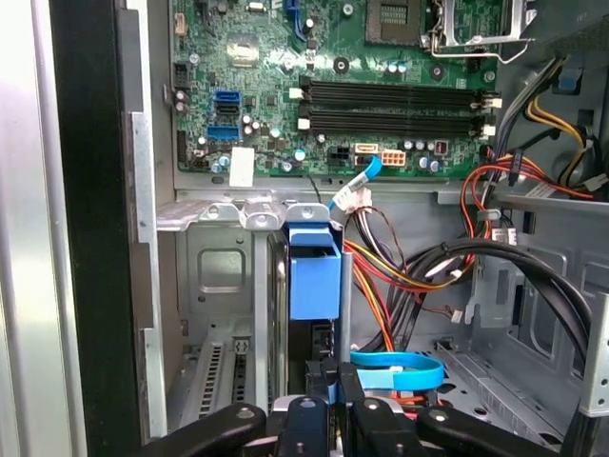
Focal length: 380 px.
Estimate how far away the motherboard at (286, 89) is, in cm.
28.4
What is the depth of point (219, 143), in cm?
27.1
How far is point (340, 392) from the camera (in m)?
0.132
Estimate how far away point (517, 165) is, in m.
0.265
